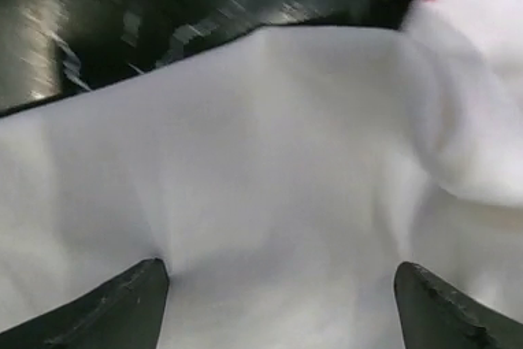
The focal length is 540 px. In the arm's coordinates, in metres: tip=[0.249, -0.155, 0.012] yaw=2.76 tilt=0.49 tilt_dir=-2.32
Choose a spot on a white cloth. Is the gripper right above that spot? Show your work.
White cloth: pixel (289, 163)
Where the gripper would land: (275, 275)
Gap right in the picture: about 0.004 m
Gap up in the picture: about 0.033 m
Picture right, in the arm's axes = (cos(yaw), sin(yaw)) = (cos(2.76), sin(2.76)) = (-0.928, 0.372)
Picture up, in the arm's axes = (-sin(yaw), cos(yaw)) = (-0.372, -0.928)
Move = gap right * picture right + gap up * picture up = 0.004 * (-0.928, 0.372) + 0.033 * (-0.372, -0.928) = (-0.016, -0.029) m
Goal = tip + move = (0.249, -0.155) + (-0.016, -0.029) = (0.233, -0.184) m
Distance to move = sqrt((-0.016)^2 + (-0.029)^2) = 0.033 m
Lined up (within 0.02 m)? 0.033 >= 0.02, so no
